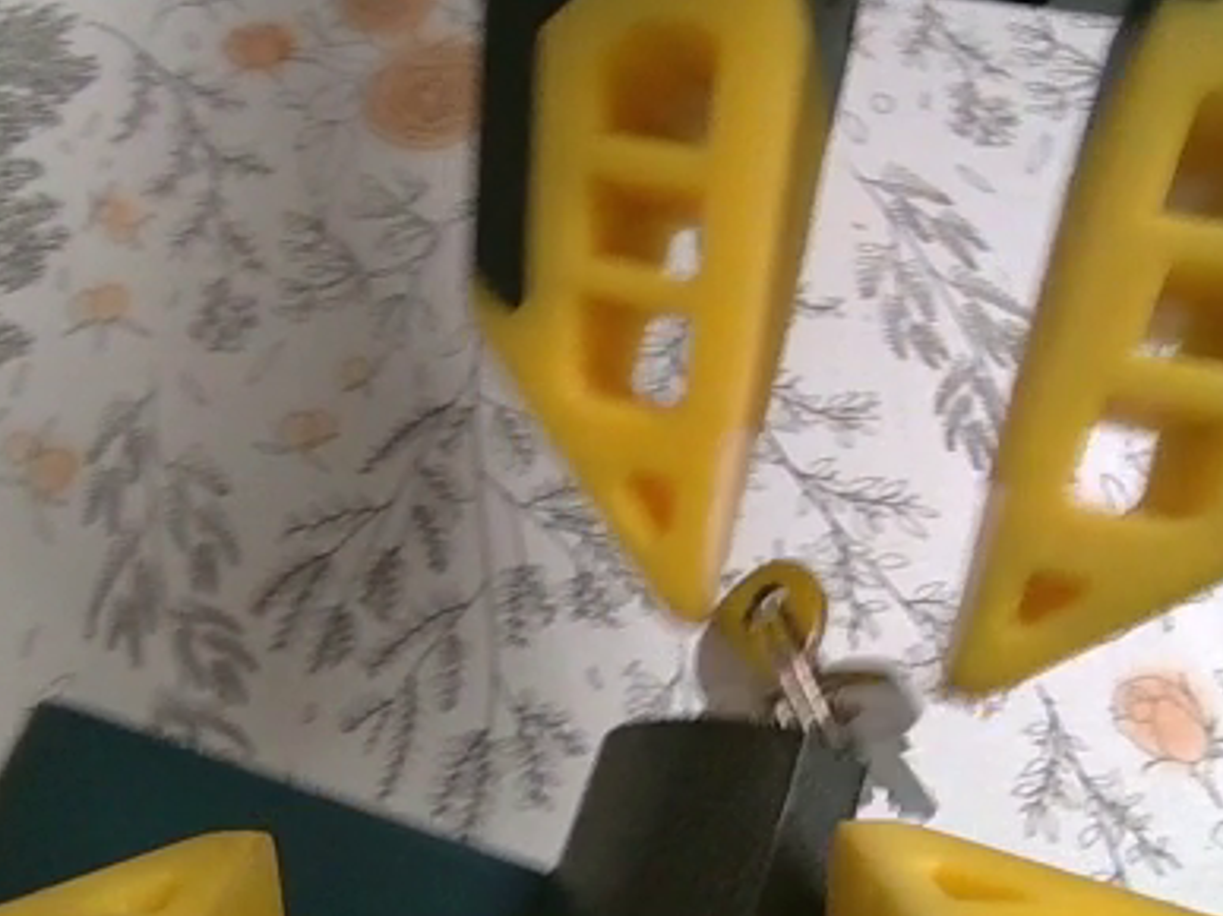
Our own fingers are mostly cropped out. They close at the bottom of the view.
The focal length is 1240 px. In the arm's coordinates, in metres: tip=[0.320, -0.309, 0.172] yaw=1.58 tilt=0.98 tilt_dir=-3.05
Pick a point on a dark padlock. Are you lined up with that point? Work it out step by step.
Dark padlock: at (684, 889)
Going straight down, the gripper lands at: (572, 914)
Gap right in the picture ≈ 0.010 m
Gap up in the picture ≈ 0.001 m
Picture right, in the arm's axes = (cos(yaw), sin(yaw)) = (cos(1.58), sin(1.58)) = (-0.009, 1.000)
Picture up, in the arm's axes = (-sin(yaw), cos(yaw)) = (-1.000, -0.009)
Move = gap right · picture right + gap up · picture up = 0.010 · (-0.009, 1.000) + 0.001 · (-1.000, -0.009) = (-0.001, 0.010) m
Goal = tip + move = (0.320, -0.309) + (-0.001, 0.010) = (0.319, -0.299) m
Length of the move = √((-0.001)² + 0.010²) = 0.010 m
Lined up (within 0.02 m)? 0.010 < 0.02, so yes
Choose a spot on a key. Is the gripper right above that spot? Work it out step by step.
Key: at (778, 617)
Going straight down, the gripper lands at: (572, 914)
Gap right in the picture ≈ 0.021 m
Gap up in the picture ≈ 0.026 m
Picture right, in the arm's axes = (cos(yaw), sin(yaw)) = (cos(1.58), sin(1.58)) = (-0.009, 1.000)
Picture up, in the arm's axes = (-sin(yaw), cos(yaw)) = (-1.000, -0.009)
Move = gap right · picture right + gap up · picture up = 0.021 · (-0.009, 1.000) + 0.026 · (-1.000, -0.009) = (-0.026, 0.021) m
Goal = tip + move = (0.320, -0.309) + (-0.026, 0.021) = (0.294, -0.288) m
Length of the move = √((-0.026)² + 0.021²) = 0.033 m
Lined up (within 0.02 m)? 0.033 ≥ 0.02, so no
